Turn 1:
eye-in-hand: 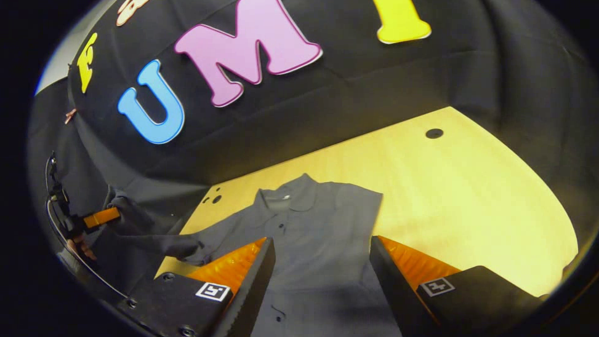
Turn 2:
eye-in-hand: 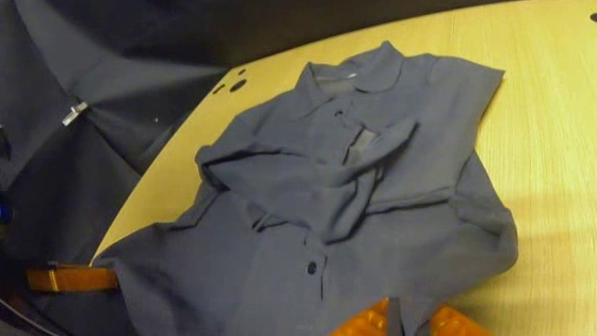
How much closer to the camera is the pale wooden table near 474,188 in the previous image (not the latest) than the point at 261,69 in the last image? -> 58.2 centimetres.
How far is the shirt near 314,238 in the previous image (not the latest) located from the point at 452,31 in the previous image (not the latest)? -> 73.2 centimetres.
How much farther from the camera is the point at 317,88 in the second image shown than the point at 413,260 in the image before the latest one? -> 50.2 centimetres.
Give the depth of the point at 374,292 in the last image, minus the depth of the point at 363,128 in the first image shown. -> -33.5 centimetres.
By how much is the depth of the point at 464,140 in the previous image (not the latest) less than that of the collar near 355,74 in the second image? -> 21.0 centimetres.
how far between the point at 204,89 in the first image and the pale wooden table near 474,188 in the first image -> 73.0 centimetres.
